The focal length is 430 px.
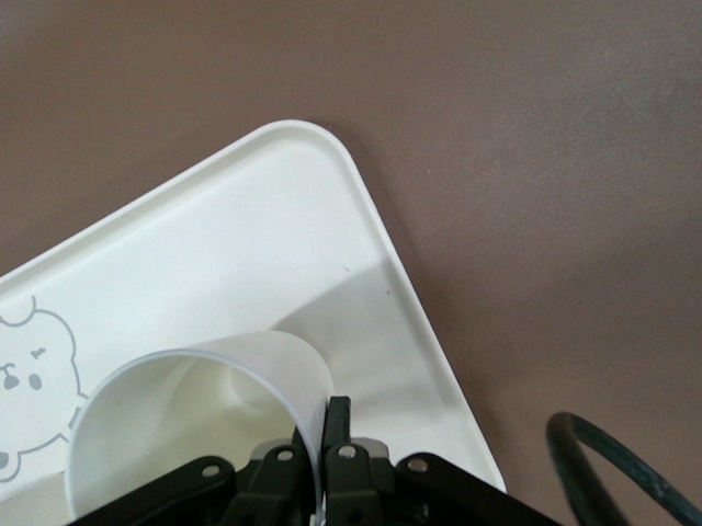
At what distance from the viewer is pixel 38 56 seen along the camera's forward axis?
23.0cm

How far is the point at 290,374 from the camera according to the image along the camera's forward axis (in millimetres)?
145

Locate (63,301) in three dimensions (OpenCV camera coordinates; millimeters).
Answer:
(-163, 21, 236)

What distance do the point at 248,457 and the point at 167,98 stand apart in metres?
0.18

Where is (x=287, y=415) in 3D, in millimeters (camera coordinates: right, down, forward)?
(-31, 72, 202)

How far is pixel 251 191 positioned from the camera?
0.21 metres

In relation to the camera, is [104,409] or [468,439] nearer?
[104,409]

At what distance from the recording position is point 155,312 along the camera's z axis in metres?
0.23

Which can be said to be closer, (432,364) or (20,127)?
(432,364)

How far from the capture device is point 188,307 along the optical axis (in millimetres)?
223

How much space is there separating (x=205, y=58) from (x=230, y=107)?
29mm

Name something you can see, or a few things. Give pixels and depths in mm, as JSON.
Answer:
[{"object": "tray", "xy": [218, 251], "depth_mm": 217}, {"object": "cup wall", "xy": [199, 415], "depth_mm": 183}]

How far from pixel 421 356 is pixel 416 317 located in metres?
0.02

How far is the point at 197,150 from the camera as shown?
8.56 inches

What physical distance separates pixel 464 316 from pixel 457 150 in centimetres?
7.7

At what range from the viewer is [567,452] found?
9.3 centimetres

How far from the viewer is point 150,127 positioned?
0.727ft
